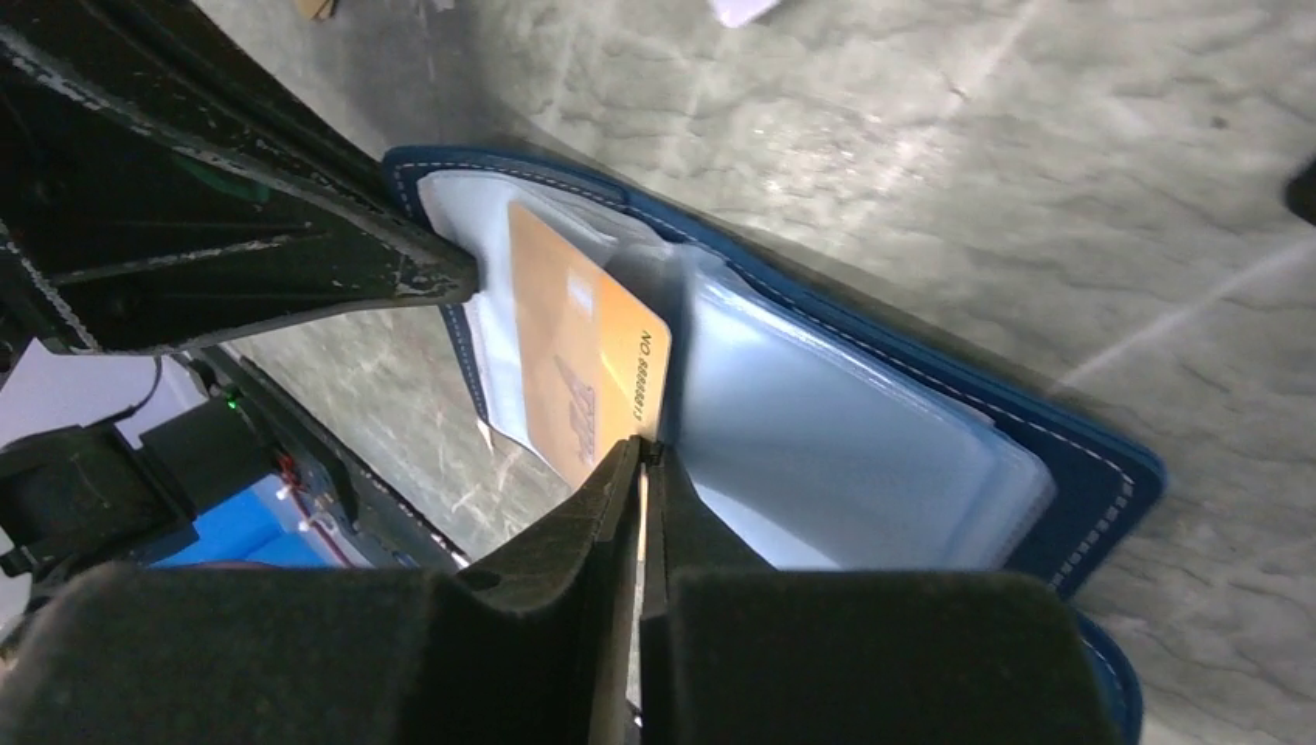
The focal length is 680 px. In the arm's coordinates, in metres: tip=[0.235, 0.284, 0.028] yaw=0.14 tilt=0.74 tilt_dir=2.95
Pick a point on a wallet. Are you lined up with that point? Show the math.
Wallet: at (874, 458)
Spot straight below the gripper: (693, 415)
Gap right in the image: about 0.046 m
Gap up in the image: about 0.021 m (measured in the arm's xy plane; from this camera angle, the point appears below the landing spot)
Image right, in the arm's axes = (cos(yaw), sin(yaw)) = (cos(0.14), sin(0.14)) = (0.990, 0.140)
Image up, in the arm's axes = (-sin(yaw), cos(yaw)) = (-0.140, 0.990)
Move = gap right * image right + gap up * image up = 0.046 * (0.990, 0.140) + 0.021 * (-0.140, 0.990) = (0.043, 0.027) m
New position = tip + move = (0.235, 0.284) + (0.043, 0.027) = (0.278, 0.311) m
Distance to move = sqrt(0.043^2 + 0.027^2) = 0.051 m
Lined up (within 0.02 m)? 0.051 >= 0.02, so no
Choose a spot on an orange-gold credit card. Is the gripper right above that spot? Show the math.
Orange-gold credit card: at (592, 334)
Spot straight below the gripper: (693, 415)
Gap right in the image: about -0.018 m
Gap up in the image: about 0.022 m
Image right, in the arm's axes = (cos(yaw), sin(yaw)) = (cos(0.14), sin(0.14)) = (0.990, 0.140)
Image up, in the arm's axes = (-sin(yaw), cos(yaw)) = (-0.140, 0.990)
Move = gap right * image right + gap up * image up = -0.018 * (0.990, 0.140) + 0.022 * (-0.140, 0.990) = (-0.021, 0.019) m
New position = tip + move = (0.235, 0.284) + (-0.021, 0.019) = (0.214, 0.303) m
Distance to move = sqrt((-0.021)^2 + 0.019^2) = 0.028 m
Lined up (within 0.02 m)? 0.028 >= 0.02, so no
